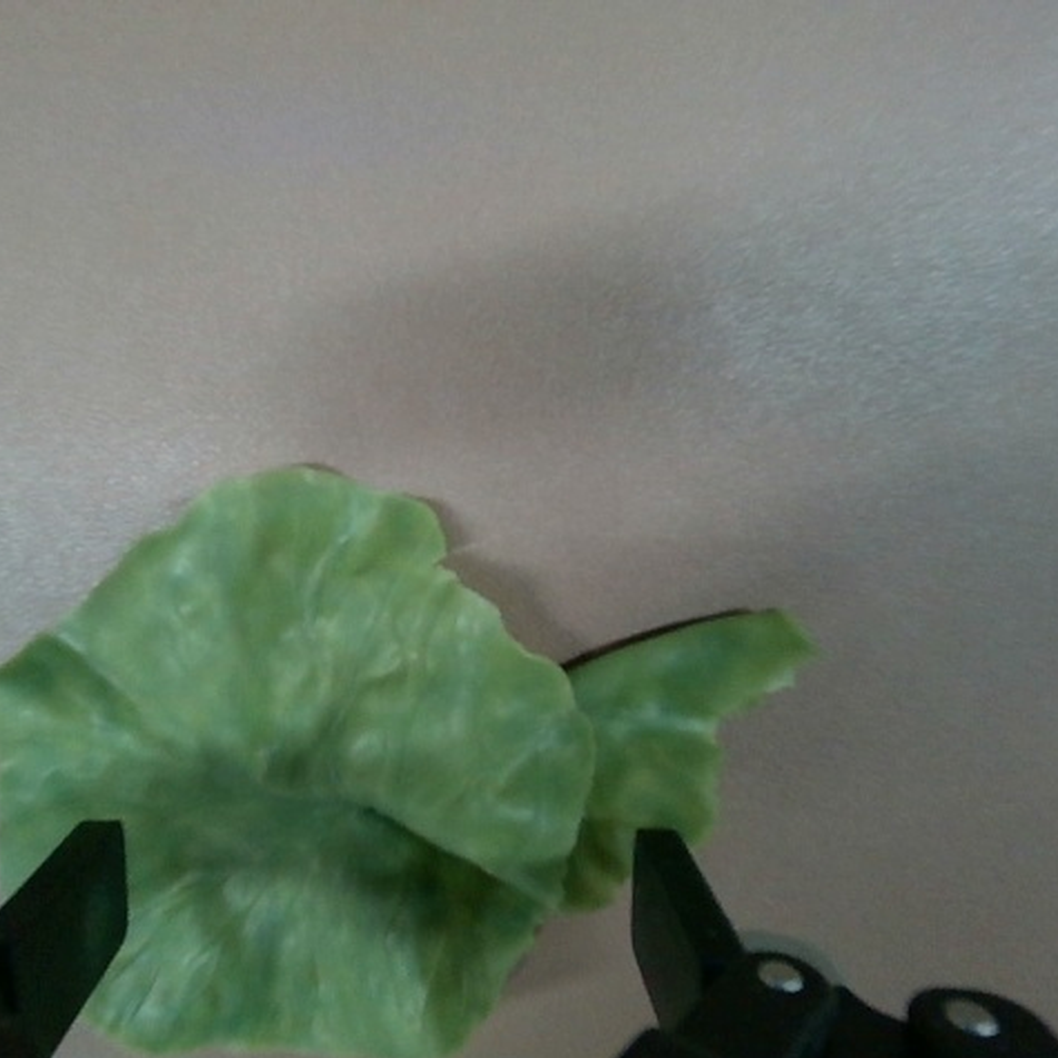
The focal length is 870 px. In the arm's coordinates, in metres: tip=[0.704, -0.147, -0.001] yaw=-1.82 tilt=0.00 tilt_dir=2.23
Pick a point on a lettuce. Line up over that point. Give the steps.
Lettuce: at (319, 780)
Where the gripper would land: (380, 870)
Error right in the image: about -0.010 m
Error up in the image: about 0.020 m
Image right, in the arm's axes = (cos(yaw), sin(yaw)) = (cos(-1.82), sin(-1.82)) = (-0.247, -0.969)
Image up, in the arm's axes = (-sin(yaw), cos(yaw)) = (0.969, -0.247)
Move = error right * image right + error up * image up = -0.010 * (-0.247, -0.969) + 0.020 * (0.969, -0.247) = (0.022, 0.005) m
New position = tip + move = (0.704, -0.147) + (0.022, 0.005) = (0.726, -0.142) m
Length of the move = sqrt(0.022^2 + 0.005^2) = 0.023 m
Lined up to begin with (within 0.02 m)? 0.023 >= 0.02, so no
